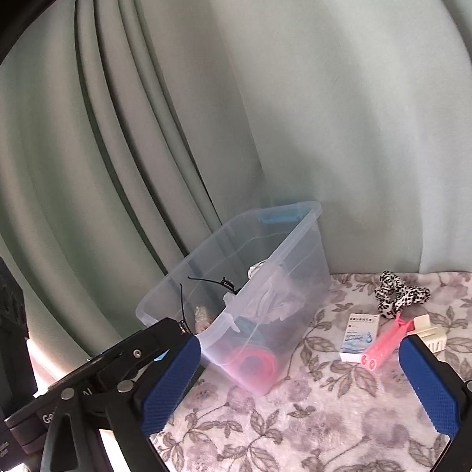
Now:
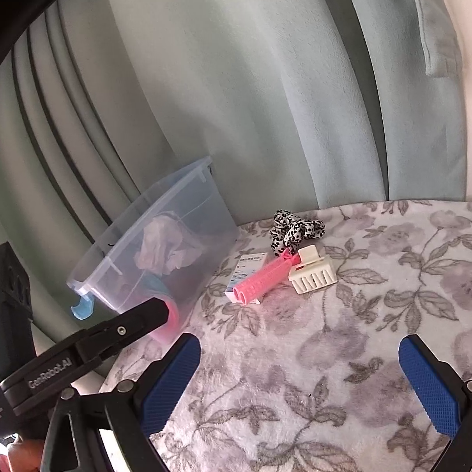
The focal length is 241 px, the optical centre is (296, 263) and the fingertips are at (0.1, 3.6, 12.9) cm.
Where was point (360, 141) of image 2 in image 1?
out of view
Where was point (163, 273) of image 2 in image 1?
[262, 323]
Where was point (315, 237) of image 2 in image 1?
[420, 303]
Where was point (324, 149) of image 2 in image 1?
[444, 223]
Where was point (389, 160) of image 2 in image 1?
out of view
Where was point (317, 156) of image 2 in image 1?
[435, 228]
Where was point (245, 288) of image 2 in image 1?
[375, 355]
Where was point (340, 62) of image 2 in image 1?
out of view
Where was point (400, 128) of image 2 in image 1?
out of view
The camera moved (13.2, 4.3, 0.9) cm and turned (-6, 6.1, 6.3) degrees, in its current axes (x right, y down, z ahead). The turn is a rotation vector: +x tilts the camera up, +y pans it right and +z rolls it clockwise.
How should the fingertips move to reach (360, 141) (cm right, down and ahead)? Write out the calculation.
Match in image 1: out of view, so can't triangulate
Estimated depth ≈ 27.1 cm
Right of the camera ≈ 8.2 cm
Down from the camera ≈ -15.6 cm
From the fingertips = (right, down, depth) - fingertips = (8.2, -15.6, 27.1) - (0.1, 3.6, 12.9) = (8.1, -19.2, 14.2) cm
Is that point where the fingertips would close? no
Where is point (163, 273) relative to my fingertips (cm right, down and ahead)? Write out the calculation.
Match in image 1: (262, 323)
Lens distortion: too large to triangulate
Estimated depth ≈ 30.9 cm
Right of the camera ≈ -19.2 cm
Down from the camera ≈ 1.4 cm
From the fingertips = (right, down, depth) - fingertips = (-19.2, 1.4, 30.9) - (0.1, 3.6, 12.9) = (-19.3, -2.2, 18.0) cm
Is that point where the fingertips would close? no
